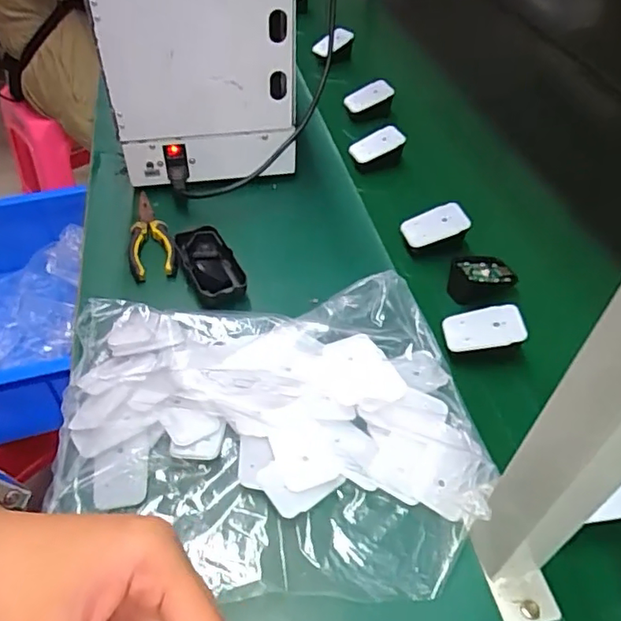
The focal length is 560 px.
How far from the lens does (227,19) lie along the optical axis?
575mm

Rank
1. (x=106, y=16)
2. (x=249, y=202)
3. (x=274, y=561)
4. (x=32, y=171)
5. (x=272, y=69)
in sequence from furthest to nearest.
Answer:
1. (x=32, y=171)
2. (x=249, y=202)
3. (x=272, y=69)
4. (x=106, y=16)
5. (x=274, y=561)

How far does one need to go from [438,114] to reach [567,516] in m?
1.18

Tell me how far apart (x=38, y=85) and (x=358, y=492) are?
50.42 inches

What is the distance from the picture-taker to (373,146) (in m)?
0.76

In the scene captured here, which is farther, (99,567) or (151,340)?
(151,340)

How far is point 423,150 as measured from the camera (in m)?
1.35

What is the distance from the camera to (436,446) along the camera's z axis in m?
0.46

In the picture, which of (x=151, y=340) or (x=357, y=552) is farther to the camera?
(x=151, y=340)

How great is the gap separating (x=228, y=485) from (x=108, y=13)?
0.48 metres

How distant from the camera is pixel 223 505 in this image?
44.0 cm

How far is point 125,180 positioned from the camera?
0.73m

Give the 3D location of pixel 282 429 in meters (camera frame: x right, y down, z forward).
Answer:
(-0.024, 0.099, 0.467)

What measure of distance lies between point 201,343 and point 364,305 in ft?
0.51

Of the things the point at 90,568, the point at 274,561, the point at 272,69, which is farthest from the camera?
the point at 272,69

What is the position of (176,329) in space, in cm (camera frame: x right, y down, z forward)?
(-13.0, 1.9, 53.3)

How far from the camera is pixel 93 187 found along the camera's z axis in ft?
2.52

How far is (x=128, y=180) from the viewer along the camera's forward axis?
730mm

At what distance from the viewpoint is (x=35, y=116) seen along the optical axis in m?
1.39

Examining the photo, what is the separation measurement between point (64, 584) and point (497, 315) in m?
0.44

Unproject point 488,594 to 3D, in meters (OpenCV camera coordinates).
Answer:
(0.123, 0.197, 0.403)

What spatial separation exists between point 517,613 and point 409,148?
1.16m

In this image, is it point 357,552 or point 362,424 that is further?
point 362,424
